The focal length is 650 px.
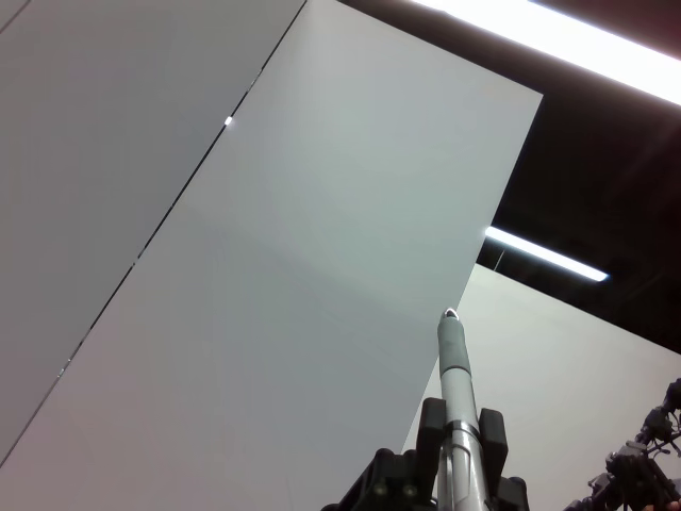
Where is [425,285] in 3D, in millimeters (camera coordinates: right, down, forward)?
(124, 36, 873)

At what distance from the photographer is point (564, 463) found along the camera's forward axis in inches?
118.39

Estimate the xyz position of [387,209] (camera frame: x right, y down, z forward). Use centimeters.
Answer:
(7.7, -7.0, 90.7)

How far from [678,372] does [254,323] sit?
123.18 inches

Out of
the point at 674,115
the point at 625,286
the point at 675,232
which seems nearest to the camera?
the point at 674,115

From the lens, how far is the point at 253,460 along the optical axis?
75.4 centimetres

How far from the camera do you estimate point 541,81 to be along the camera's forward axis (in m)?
3.05

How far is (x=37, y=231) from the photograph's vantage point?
0.60 metres

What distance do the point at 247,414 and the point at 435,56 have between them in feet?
2.02

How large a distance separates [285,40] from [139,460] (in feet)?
2.09

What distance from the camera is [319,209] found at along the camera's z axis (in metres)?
0.89

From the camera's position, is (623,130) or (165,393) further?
(623,130)

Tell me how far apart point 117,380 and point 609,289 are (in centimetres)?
400.4

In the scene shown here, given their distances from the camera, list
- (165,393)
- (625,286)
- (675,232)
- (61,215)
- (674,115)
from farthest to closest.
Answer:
1. (625,286)
2. (675,232)
3. (674,115)
4. (165,393)
5. (61,215)

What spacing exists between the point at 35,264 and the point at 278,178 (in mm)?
368

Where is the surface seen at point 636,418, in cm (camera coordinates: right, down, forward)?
(146.1, 77.1, 315.0)

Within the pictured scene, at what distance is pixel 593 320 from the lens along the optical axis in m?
3.34

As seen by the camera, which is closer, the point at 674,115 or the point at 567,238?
the point at 674,115

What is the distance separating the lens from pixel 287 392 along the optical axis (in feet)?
2.59

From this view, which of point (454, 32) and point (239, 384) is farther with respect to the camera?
point (454, 32)

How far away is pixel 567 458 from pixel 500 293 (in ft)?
2.74

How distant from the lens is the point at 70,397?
755 mm

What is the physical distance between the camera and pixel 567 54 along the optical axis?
2.60m
